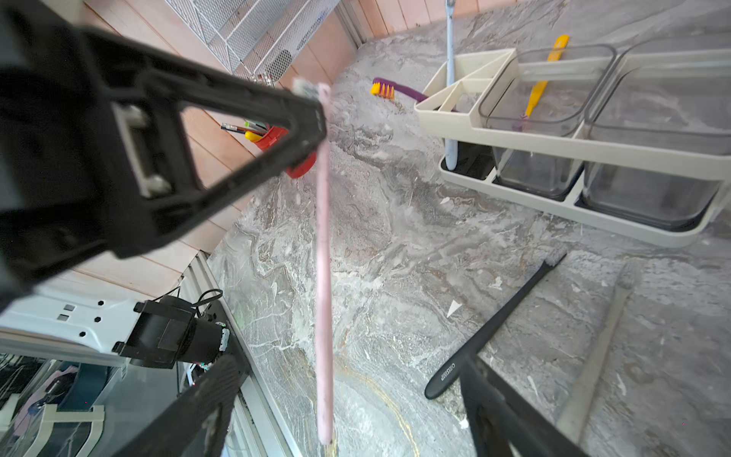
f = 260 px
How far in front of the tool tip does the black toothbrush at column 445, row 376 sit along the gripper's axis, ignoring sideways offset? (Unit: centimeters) About 9.7 cm
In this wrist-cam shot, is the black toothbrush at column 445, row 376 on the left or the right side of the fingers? Right
